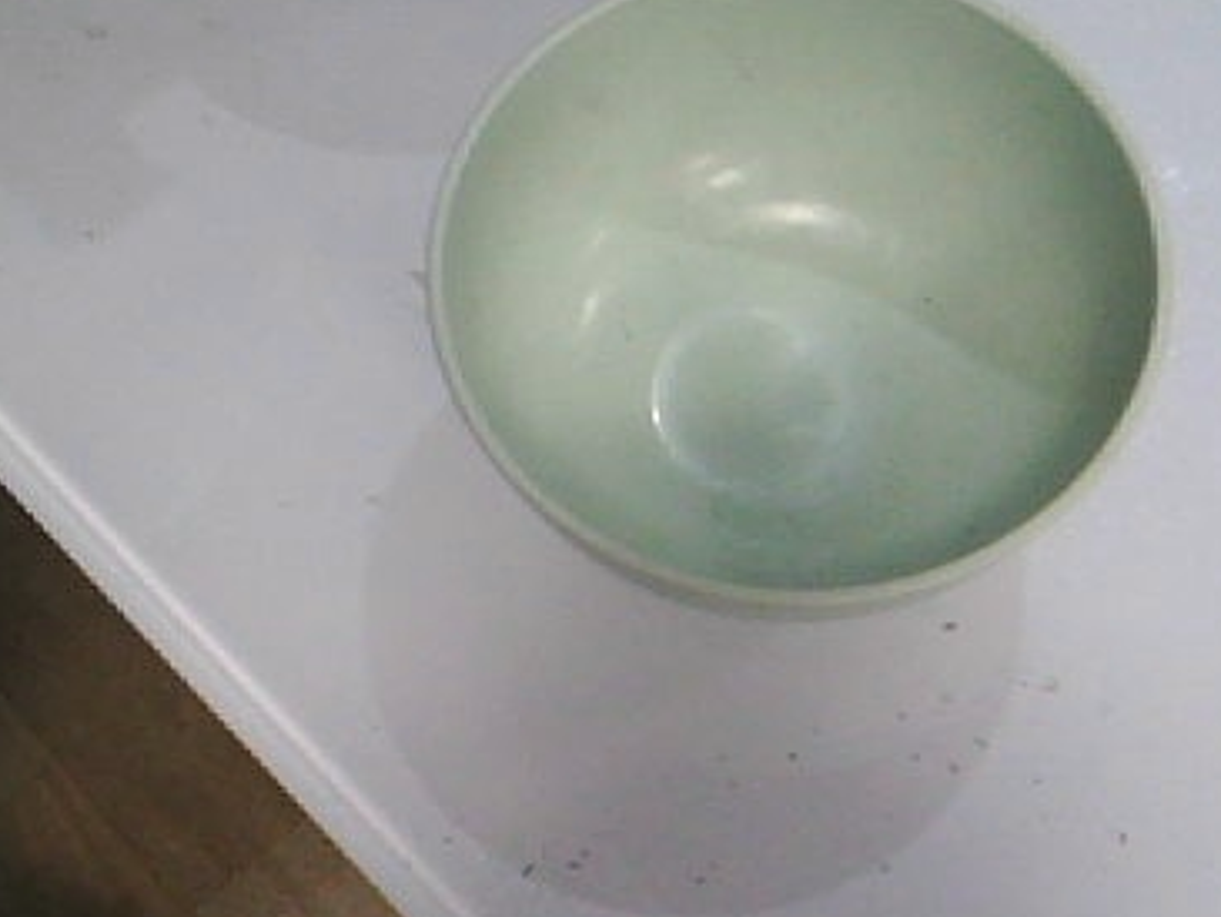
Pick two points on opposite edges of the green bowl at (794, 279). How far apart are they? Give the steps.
Real span ~ 12.6 cm
Opposite edges: (554, 39), (1036, 521)
Span in the image = sqrt((1036 - 554)**2 + (521 - 39)**2) = 682 px
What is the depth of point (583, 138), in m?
0.320
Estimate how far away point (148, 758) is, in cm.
121.1
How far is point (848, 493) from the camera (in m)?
0.335
